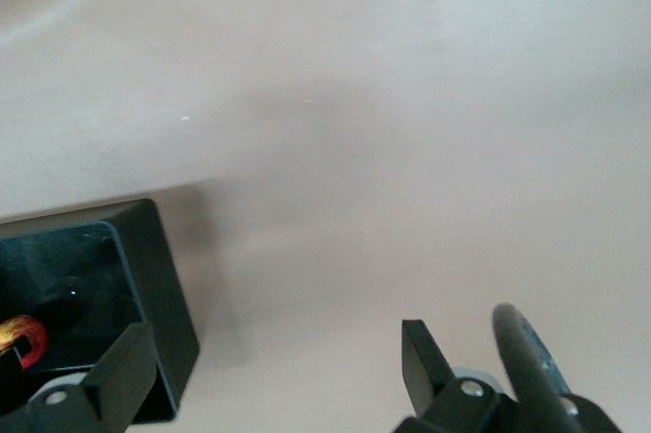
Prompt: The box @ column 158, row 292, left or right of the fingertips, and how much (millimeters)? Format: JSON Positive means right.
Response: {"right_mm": -149}

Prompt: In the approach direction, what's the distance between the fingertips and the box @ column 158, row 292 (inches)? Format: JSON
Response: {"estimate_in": 11.4}

